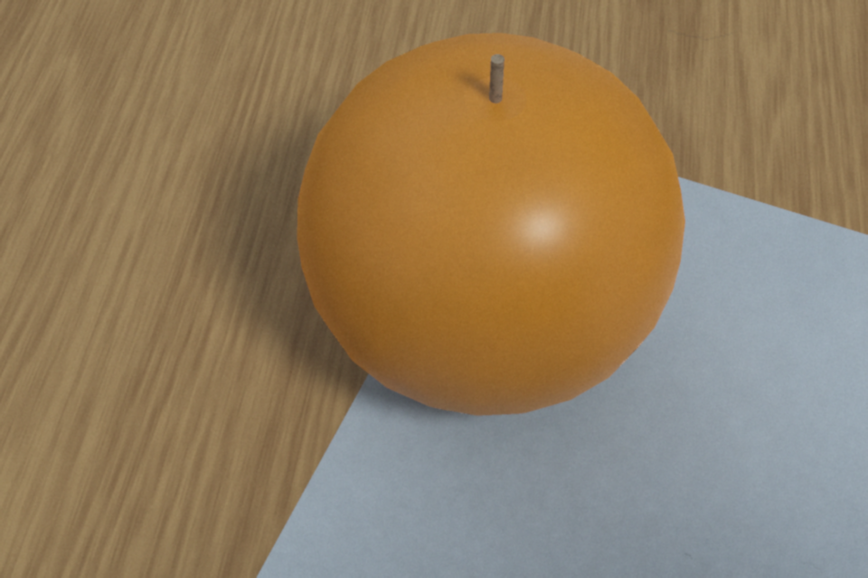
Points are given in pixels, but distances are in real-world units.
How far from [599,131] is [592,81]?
0.047 feet

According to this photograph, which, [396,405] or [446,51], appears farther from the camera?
[396,405]

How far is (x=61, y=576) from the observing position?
0.251 meters

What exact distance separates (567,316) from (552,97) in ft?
0.139

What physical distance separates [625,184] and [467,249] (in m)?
0.034

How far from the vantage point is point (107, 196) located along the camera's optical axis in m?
0.313

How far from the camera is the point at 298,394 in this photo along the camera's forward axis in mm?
277

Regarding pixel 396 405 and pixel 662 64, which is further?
pixel 662 64

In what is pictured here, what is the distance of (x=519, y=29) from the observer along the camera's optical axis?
1.150ft

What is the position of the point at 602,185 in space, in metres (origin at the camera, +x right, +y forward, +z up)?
(0.032, 0.222, 0.019)

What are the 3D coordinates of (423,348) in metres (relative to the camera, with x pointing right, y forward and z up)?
(-0.002, 0.227, -0.011)

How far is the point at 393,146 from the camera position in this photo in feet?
0.737

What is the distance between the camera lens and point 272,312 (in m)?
0.291

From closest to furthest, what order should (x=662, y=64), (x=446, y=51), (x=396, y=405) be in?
(x=446, y=51) < (x=396, y=405) < (x=662, y=64)

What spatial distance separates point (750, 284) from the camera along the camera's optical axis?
294 millimetres

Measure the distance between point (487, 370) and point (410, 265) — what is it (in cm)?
2.6

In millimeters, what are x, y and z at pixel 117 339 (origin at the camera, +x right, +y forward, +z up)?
(-77, 286, -12)

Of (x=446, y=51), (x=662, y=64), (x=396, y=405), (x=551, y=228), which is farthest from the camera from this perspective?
(x=662, y=64)

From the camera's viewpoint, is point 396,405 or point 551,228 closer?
point 551,228

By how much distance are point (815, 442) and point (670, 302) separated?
48 mm

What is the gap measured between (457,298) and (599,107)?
4.7 centimetres

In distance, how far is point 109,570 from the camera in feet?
0.825

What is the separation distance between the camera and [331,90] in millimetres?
336
